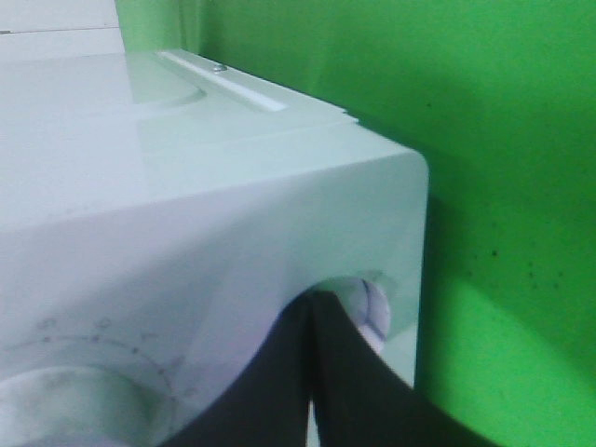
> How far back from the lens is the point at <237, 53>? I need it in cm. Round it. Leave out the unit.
25
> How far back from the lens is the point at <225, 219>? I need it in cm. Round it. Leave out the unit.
9
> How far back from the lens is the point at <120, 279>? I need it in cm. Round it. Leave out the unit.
9
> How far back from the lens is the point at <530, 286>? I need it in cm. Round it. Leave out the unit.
11
